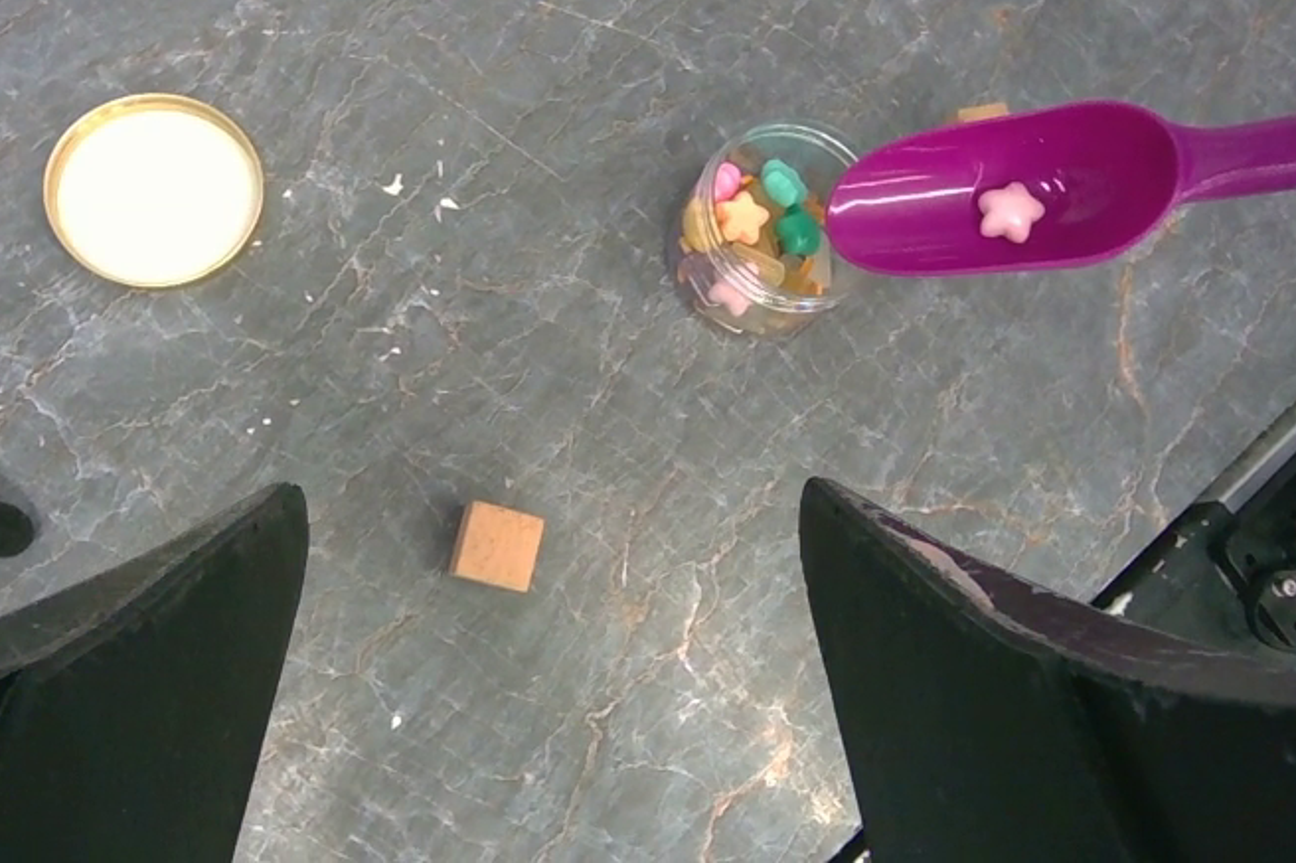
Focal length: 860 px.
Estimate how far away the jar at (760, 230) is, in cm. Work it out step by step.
Actual size ≈ 9.2 cm
Endpoints: (757, 335), (765, 125)
Apparent size = √((765 - 757)² + (335 - 125)²) = 210 px
Depth = focal length · actual size / apparent size = 860 · 9.2 / 210 = 37.7 cm
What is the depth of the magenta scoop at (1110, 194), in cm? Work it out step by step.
Actual size ≈ 5.5 cm
Endpoints: (1092, 101), (1121, 251)
Apparent size = √((1121 - 1092)² + (251 - 101)²) = 153 px
Depth = focal length · actual size / apparent size = 860 · 5.5 / 153 = 30.9 cm
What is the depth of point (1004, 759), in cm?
8.0
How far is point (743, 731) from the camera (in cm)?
36.8
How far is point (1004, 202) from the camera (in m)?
0.326
